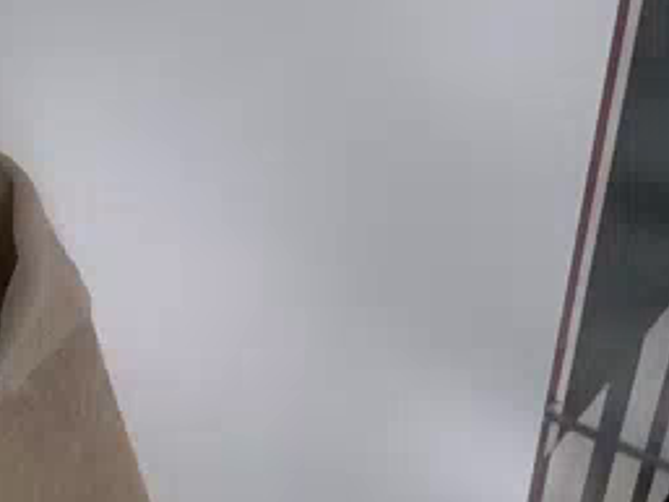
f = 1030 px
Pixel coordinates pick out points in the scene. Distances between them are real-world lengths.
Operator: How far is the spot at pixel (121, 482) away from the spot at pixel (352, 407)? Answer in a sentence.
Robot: Between the spot at pixel (121, 482) and the spot at pixel (352, 407), the distance is 20.0 cm.
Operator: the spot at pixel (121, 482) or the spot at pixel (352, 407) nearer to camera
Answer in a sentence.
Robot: Looking at the spot at pixel (121, 482) and the spot at pixel (352, 407), the camera sits closer to the spot at pixel (121, 482).
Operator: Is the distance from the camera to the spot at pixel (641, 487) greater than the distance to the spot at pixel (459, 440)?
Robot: yes
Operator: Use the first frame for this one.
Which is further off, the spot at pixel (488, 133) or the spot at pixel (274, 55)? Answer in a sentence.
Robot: Comparing how far the spot at pixel (488, 133) and the spot at pixel (274, 55) are from the camera, the farther is the spot at pixel (488, 133).
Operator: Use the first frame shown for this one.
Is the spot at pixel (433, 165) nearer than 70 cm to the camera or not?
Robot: yes
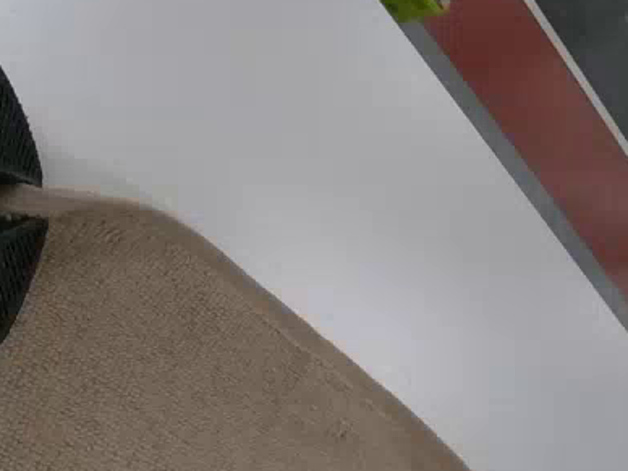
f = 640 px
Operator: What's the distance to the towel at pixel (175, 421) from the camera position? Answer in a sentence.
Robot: Looking through the camera, the towel at pixel (175, 421) is about 21.8 cm away.
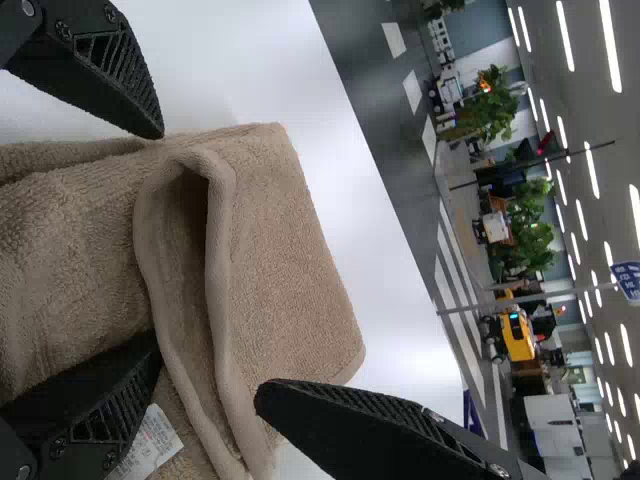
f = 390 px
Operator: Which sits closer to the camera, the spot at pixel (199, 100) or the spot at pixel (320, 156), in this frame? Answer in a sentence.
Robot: Comparing how far the spot at pixel (199, 100) and the spot at pixel (320, 156) are from the camera, the nearer is the spot at pixel (199, 100).
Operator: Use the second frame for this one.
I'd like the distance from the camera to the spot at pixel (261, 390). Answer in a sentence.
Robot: In camera coordinates, the spot at pixel (261, 390) has a depth of 24.6 cm.
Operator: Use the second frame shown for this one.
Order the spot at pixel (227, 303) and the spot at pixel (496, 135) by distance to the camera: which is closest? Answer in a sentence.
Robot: Out of the spot at pixel (227, 303) and the spot at pixel (496, 135), closest to the camera is the spot at pixel (227, 303).
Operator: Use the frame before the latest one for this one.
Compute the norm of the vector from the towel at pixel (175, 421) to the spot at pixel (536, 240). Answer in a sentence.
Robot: The 3D distance between the towel at pixel (175, 421) and the spot at pixel (536, 240) comes to 29.3 cm.
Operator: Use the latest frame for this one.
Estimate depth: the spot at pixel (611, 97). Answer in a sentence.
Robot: Looking through the camera, the spot at pixel (611, 97) is about 554.6 cm away.
